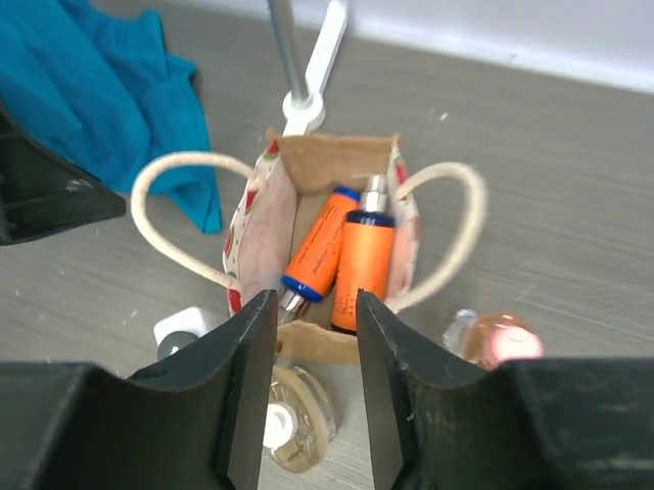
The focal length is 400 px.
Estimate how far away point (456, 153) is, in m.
0.536
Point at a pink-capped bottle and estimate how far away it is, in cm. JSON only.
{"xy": [488, 339], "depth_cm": 29.4}
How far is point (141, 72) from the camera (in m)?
0.614
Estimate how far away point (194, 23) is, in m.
0.657
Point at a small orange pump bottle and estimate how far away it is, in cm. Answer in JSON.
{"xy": [308, 280], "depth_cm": 45.2}
